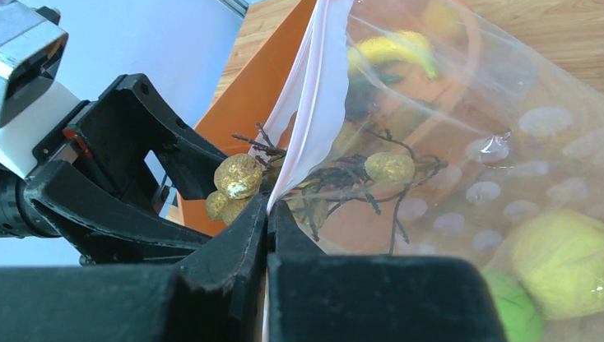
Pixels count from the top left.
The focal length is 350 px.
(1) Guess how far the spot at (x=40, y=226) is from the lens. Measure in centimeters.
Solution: 19.7 cm.
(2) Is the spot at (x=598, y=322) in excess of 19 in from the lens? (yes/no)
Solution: No.
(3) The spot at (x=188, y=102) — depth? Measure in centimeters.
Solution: 88.4 cm.
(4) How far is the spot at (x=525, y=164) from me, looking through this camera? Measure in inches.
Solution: 12.0 in.
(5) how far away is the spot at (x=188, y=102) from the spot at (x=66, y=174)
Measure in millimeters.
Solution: 774 mm.
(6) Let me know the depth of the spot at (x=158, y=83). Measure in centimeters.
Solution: 82.5 cm.
